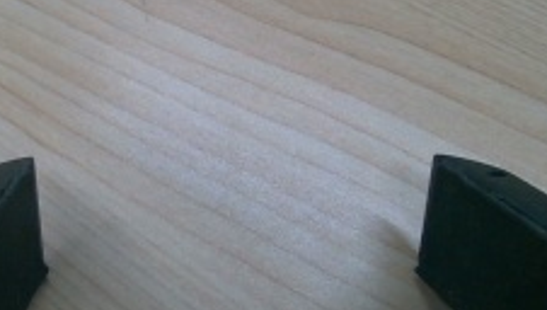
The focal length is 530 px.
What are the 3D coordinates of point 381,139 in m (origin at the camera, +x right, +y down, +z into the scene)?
(0.024, -0.004, 0.127)

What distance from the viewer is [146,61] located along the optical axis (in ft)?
0.422

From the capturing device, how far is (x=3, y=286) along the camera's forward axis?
69 millimetres

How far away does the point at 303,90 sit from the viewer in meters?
0.131

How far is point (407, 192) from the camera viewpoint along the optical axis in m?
0.121

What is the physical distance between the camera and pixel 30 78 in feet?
0.398

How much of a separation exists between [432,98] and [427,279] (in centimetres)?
4.6

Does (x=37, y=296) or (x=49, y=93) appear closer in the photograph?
(x=37, y=296)

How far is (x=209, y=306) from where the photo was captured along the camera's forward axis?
0.102 metres

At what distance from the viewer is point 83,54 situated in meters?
0.127

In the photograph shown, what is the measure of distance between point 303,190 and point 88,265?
0.159 feet

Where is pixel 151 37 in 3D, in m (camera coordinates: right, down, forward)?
(-0.032, -0.030, 0.133)

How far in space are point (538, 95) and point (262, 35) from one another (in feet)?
0.226

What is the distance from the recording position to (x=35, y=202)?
8.3cm

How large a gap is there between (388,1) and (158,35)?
0.063m

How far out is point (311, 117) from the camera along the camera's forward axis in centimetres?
12.7

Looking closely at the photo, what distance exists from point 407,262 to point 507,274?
0.036m

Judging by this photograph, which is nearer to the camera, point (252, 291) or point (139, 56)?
point (252, 291)

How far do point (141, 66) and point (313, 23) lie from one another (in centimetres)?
4.7

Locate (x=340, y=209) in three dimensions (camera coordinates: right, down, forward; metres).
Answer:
(0.014, 0.012, 0.117)

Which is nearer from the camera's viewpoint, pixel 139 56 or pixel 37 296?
pixel 37 296
